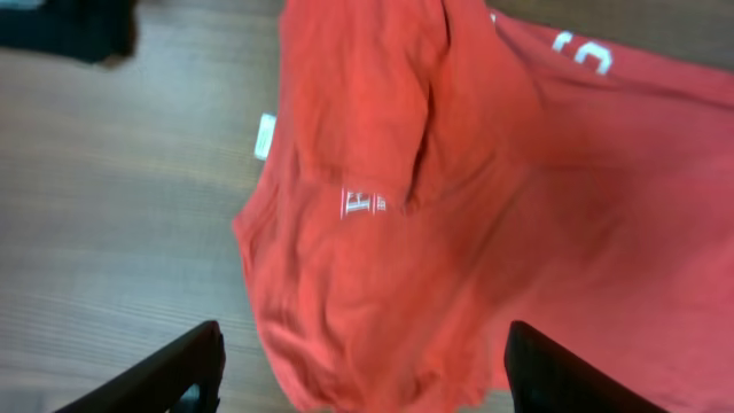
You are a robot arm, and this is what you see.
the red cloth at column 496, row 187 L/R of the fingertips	right
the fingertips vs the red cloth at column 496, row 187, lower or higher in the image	lower
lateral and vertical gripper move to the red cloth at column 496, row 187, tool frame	11.1 cm to the right and 5.3 cm down
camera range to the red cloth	32.0 cm
